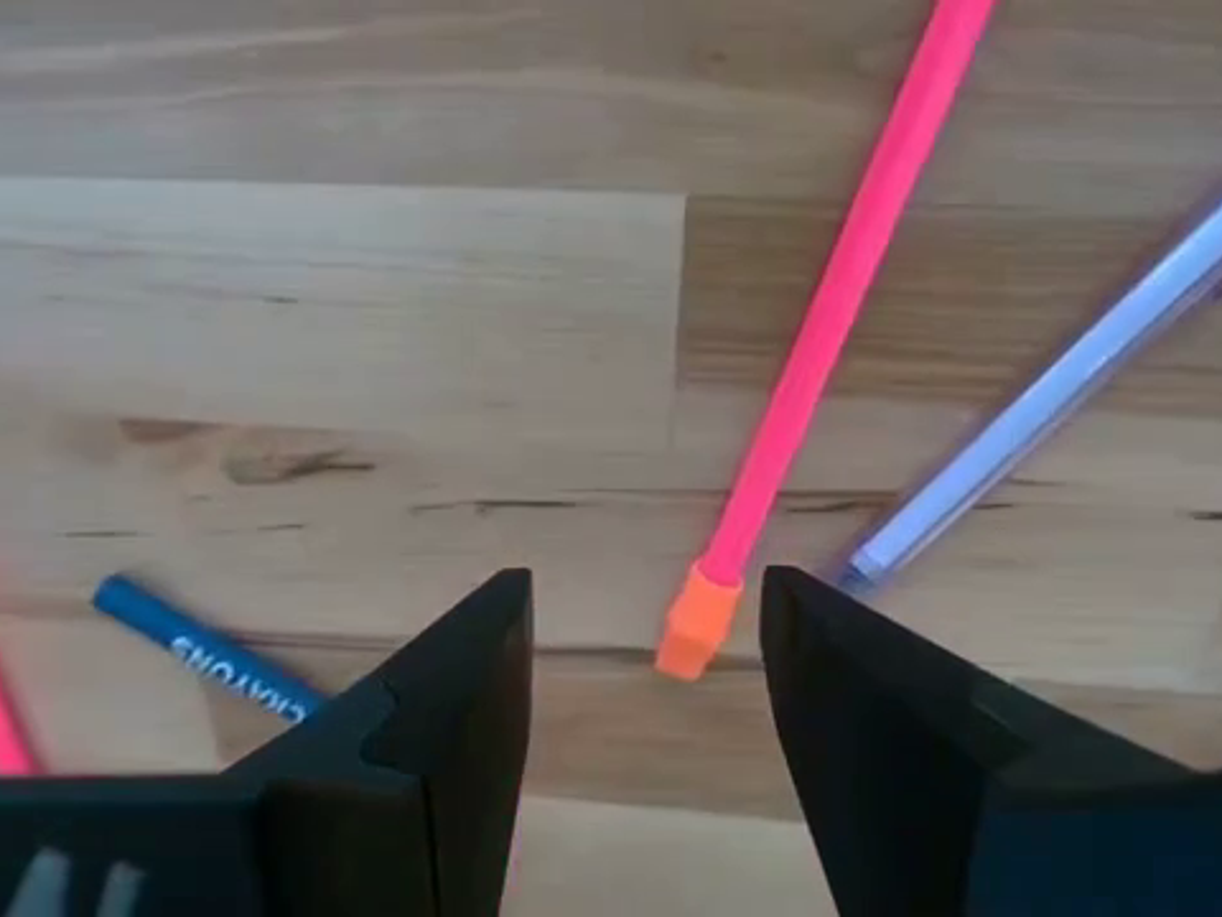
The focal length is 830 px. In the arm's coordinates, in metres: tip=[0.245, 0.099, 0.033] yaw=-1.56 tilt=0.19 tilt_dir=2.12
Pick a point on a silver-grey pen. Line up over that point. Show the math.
Silver-grey pen: pixel (1126, 324)
Spot straight below the gripper: (680, 458)
Error right in the image ≈ 0.066 m
Error up in the image ≈ 0.028 m
Image right, in the arm's axes = (cos(yaw), sin(yaw)) = (cos(-1.56), sin(-1.56)) = (0.011, -1.000)
Image up, in the arm's axes = (-sin(yaw), cos(yaw)) = (1.000, 0.011)
Move = error right · image right + error up · image up = 0.066 · (0.011, -1.000) + 0.028 · (1.000, 0.011) = (0.029, -0.066) m
Goal = tip + move = (0.245, 0.099) + (0.029, -0.066) = (0.274, 0.033) m
Length of the move = √(0.029² + (-0.066)²) = 0.072 m
Lined up already (within 0.02 m)? 0.072 ≥ 0.02, so no
